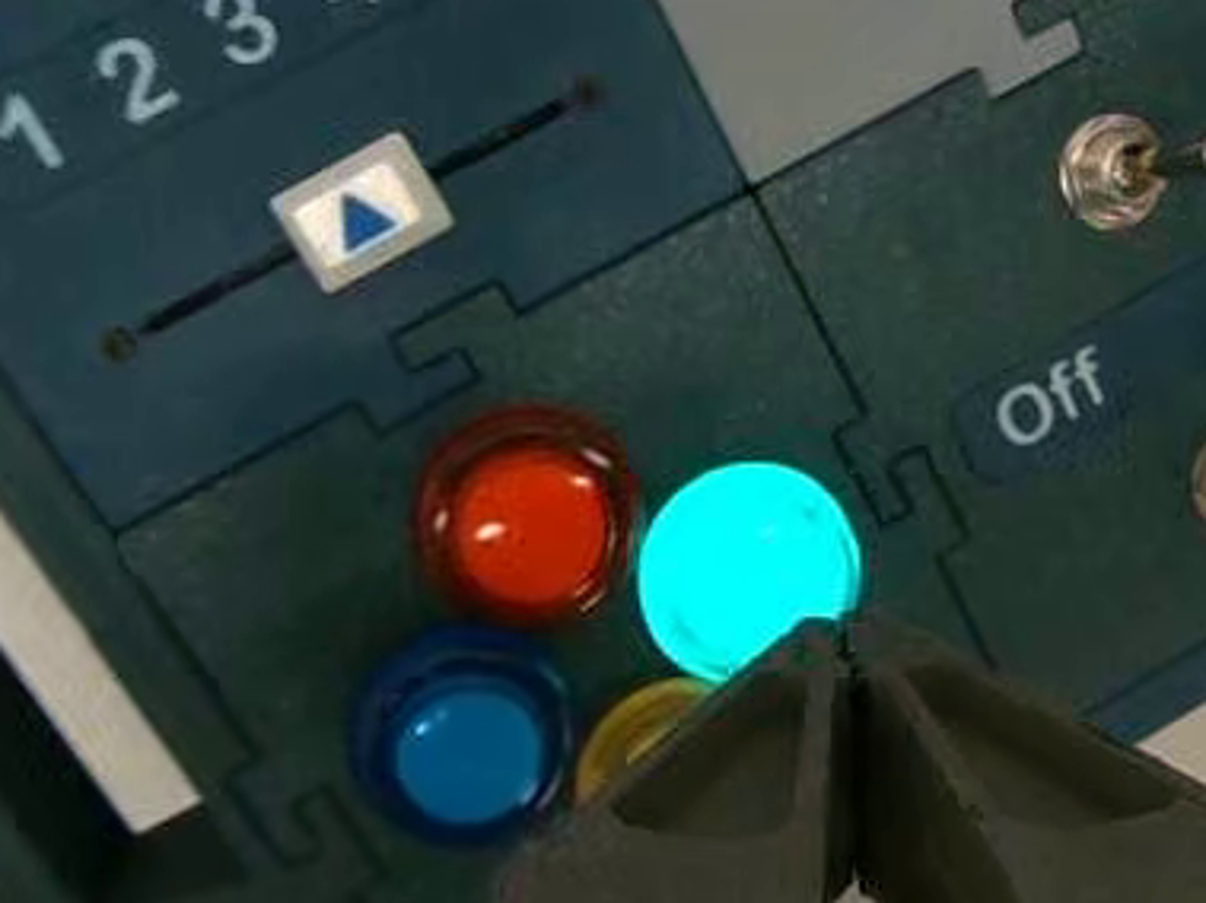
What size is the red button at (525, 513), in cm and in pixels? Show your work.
Real size ≈ 3.0 cm
Endpoints: (525, 408), (525, 624)
Apparent size = 624 - 408 = 216 px
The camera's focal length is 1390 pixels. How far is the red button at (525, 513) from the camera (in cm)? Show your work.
Distance = focal length × real size / apparent size = 1390 × 3.0 / 216 = 19.3 cm
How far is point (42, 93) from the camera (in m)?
0.172
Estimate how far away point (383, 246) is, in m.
0.173
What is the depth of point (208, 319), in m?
0.181
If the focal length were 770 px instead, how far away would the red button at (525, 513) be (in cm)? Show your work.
Distance = focal length × real size / apparent size = 770 × 3.0 / 216 = 10.7 cm
